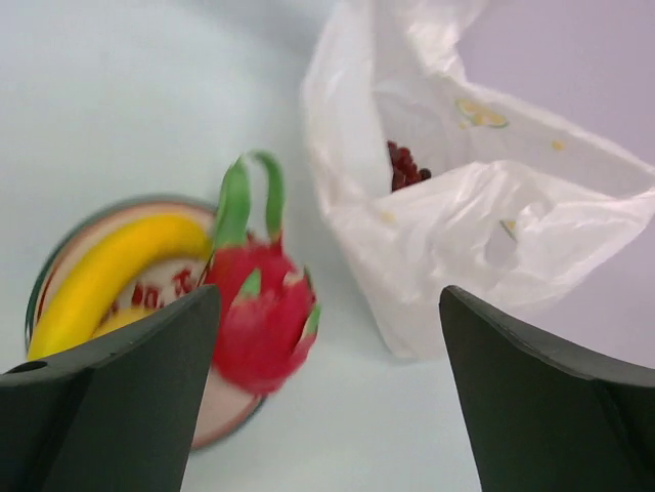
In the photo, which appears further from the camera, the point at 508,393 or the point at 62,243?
the point at 62,243

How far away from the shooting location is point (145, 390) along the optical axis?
3.60 inches

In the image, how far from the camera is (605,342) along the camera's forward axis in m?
0.582

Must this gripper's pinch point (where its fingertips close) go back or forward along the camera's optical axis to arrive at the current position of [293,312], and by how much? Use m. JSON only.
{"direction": "forward", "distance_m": 0.128}

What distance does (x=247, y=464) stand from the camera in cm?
32.5

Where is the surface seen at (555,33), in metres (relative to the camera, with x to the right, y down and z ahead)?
(0.385, -0.371, 0.683)

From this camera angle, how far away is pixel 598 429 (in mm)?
61

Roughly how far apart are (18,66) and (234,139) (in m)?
0.173

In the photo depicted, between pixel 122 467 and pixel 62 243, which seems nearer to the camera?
pixel 122 467

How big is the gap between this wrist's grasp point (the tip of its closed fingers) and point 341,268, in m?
0.294

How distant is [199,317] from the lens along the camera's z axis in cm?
12.6

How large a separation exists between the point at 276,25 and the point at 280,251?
32.7 cm

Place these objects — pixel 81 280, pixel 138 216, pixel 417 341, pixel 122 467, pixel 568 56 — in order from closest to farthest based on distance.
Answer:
pixel 122 467 → pixel 81 280 → pixel 138 216 → pixel 417 341 → pixel 568 56

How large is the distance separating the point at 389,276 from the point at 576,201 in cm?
14.9

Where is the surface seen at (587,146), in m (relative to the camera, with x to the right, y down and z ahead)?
(0.208, -0.083, 0.322)

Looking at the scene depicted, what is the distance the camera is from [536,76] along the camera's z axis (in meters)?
0.699

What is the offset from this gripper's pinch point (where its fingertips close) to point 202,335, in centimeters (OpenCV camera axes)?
(-4.1, 1.1, -2.0)

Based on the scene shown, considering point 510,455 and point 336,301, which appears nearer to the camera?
point 510,455

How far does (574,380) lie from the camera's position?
0.219ft

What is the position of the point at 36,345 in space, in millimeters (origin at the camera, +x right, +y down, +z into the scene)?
(-169, 55, 226)

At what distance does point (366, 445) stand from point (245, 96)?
38.2 cm

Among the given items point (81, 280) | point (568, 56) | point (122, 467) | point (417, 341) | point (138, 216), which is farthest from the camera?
point (568, 56)

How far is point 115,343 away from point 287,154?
368 millimetres

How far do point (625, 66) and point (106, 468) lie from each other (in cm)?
78.4

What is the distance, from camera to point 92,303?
24.5 cm

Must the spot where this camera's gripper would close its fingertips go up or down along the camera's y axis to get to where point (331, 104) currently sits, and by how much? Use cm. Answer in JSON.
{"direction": "up", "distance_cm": 13.0}

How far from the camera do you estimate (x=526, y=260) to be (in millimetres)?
305
